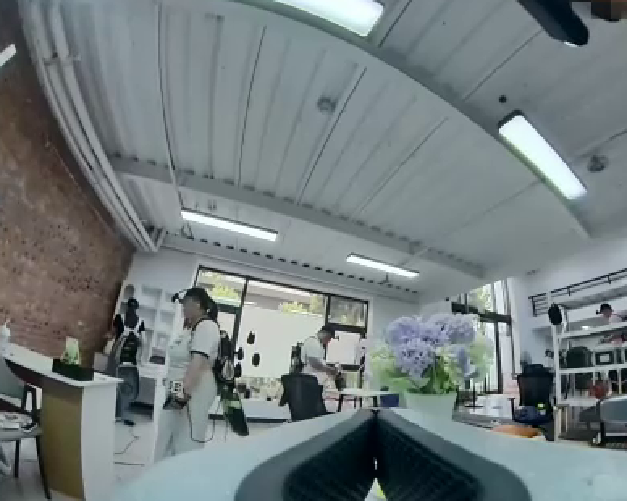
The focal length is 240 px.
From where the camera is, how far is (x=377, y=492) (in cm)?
34.7

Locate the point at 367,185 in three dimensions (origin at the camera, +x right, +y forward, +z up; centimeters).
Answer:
(57.0, 263.5, 73.0)

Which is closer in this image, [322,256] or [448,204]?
[448,204]

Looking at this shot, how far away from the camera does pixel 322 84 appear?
5.807 ft

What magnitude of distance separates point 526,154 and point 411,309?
426.4 centimetres

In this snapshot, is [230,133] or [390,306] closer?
[230,133]

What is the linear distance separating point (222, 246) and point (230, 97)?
118.11 inches

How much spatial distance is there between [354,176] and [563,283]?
5.298 m

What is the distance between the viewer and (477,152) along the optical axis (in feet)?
6.180

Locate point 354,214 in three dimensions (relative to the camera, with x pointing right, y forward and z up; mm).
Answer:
(517, 3137, 477)

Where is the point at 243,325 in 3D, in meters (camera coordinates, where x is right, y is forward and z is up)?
(-1.336, 4.442, -1.349)

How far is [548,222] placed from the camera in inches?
88.81

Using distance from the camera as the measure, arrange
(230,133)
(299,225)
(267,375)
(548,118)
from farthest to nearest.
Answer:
(267,375), (299,225), (230,133), (548,118)

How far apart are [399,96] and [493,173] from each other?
48.68 inches

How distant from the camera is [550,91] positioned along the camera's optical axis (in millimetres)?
1157

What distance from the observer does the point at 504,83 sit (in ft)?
4.231

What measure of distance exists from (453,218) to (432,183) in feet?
2.375

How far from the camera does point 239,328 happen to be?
4.406 metres

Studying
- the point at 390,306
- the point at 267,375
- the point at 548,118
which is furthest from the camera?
the point at 390,306

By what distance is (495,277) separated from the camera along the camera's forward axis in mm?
3496

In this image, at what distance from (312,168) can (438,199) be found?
1.444 m

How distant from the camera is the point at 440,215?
279.2cm

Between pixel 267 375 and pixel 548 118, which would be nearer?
pixel 548 118
